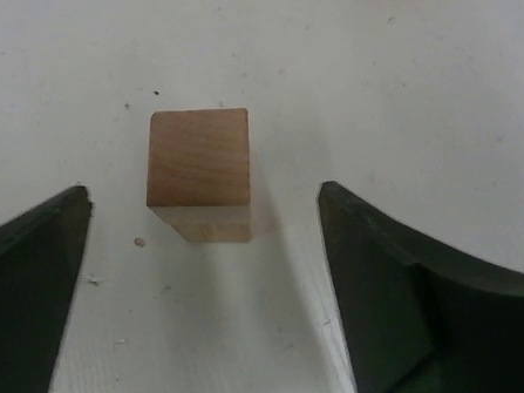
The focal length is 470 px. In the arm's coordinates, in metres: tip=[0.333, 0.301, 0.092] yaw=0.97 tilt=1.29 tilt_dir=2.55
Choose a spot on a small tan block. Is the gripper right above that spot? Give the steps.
Small tan block: at (198, 157)
Going straight down, the gripper lands at: (204, 194)
Gap right in the picture ≈ 0.000 m
Gap up in the picture ≈ 0.005 m
Picture right, in the arm's axes = (cos(yaw), sin(yaw)) = (cos(0.97), sin(0.97)) = (0.565, 0.825)
Picture up, in the arm's axes = (-sin(yaw), cos(yaw)) = (-0.825, 0.565)
Move = gap right × picture right + gap up × picture up = 0.000 × (0.565, 0.825) + 0.005 × (-0.825, 0.565) = (-0.004, 0.003) m
Goal = tip + move = (0.333, 0.301) + (-0.004, 0.003) = (0.329, 0.304) m
Length of the move = √((-0.004)² + 0.003²) = 0.005 m
Lined up (within 0.02 m)? 0.005 < 0.02, so yes
